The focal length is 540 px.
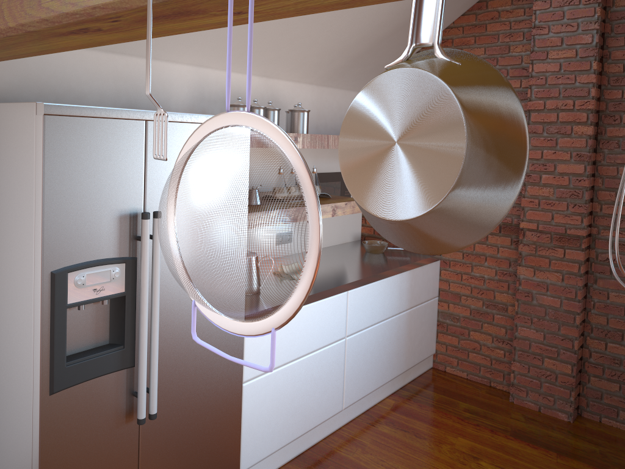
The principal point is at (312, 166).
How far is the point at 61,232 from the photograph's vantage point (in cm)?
177

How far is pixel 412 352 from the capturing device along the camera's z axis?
3749mm

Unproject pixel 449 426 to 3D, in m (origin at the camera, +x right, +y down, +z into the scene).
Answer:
(0.82, 1.55, 3.21)

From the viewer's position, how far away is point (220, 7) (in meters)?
0.81

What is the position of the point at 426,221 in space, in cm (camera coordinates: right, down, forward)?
(9, 4, 44)

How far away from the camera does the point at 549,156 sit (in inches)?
132

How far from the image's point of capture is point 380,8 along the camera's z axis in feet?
10.9

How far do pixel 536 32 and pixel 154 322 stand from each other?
112 inches

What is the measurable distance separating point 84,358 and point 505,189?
182 cm

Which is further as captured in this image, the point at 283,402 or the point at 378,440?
the point at 378,440

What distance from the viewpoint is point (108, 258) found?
1.91 metres

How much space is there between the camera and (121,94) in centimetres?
270

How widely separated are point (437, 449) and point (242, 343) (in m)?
1.37

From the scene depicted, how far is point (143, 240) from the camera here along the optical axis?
76.9 inches

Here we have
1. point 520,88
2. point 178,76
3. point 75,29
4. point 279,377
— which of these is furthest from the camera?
point 520,88

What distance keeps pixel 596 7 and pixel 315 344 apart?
2544 millimetres

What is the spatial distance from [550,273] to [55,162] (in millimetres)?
2923

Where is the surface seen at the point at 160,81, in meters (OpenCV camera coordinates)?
(-0.81, -0.46, 2.87)

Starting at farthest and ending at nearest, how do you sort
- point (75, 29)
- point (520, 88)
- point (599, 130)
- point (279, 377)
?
point (520, 88) > point (599, 130) > point (279, 377) > point (75, 29)

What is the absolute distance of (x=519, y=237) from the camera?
349 centimetres

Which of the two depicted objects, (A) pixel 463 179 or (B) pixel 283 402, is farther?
(B) pixel 283 402

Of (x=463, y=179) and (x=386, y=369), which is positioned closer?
(x=463, y=179)

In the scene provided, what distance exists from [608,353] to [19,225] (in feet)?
10.9
